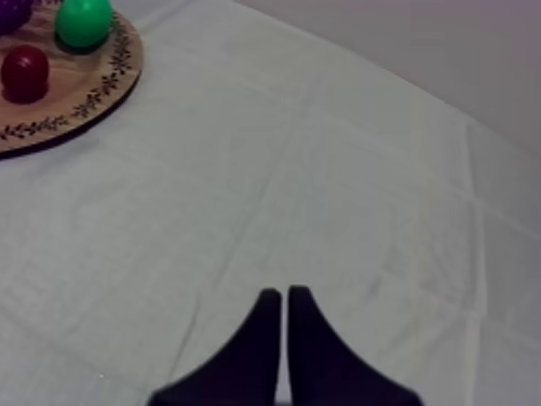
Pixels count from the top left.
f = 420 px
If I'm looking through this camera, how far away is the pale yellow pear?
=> not in view
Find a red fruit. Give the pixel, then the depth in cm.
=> column 24, row 71, 35.7cm
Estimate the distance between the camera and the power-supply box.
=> not in frame
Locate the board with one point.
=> column 35, row 107
